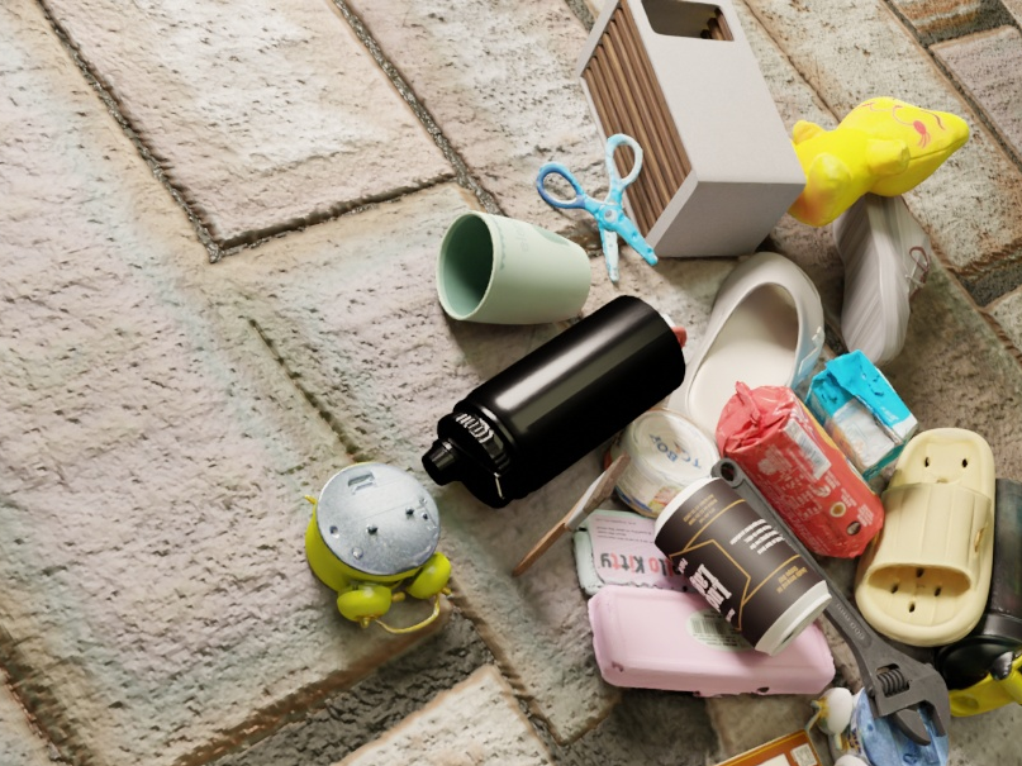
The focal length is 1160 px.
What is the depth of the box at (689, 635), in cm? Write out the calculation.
Edge pixels: (573, 533), (819, 693)
Actual span across the view ~ 22.5 cm
Span in the image = sqrt((819 - 573)**2 + (693 - 533)**2) = 293 px
Distance = focal length * actual span / span in the image = 1160 * 22.5 / 293 = 89.1 cm
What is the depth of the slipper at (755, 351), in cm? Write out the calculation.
Edge pixels: (796, 264), (709, 439)
Actual span across the view ~ 17.3 cm
Span in the image = sqrt((796 - 709)**2 + (439 - 264)**2) = 195 px
Distance = focal length * actual span / span in the image = 1160 * 17.3 / 195 = 102.9 cm
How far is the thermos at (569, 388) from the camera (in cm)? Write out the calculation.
Edge pixels: (441, 484), (669, 323)
Actual span across the view ~ 20.7 cm
Span in the image = sqrt((669 - 441)**2 + (484 - 323)**2) = 279 px
Distance = focal length * actual span / span in the image = 1160 * 20.7 / 279 = 86.1 cm
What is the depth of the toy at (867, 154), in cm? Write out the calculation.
Edge pixels: (804, 175), (968, 124)
Actual span across the view ~ 16.4 cm
Span in the image = sqrt((968 - 804)**2 + (175 - 124)**2) = 172 px
Distance = focal length * actual span / span in the image = 1160 * 16.4 / 172 = 110.6 cm
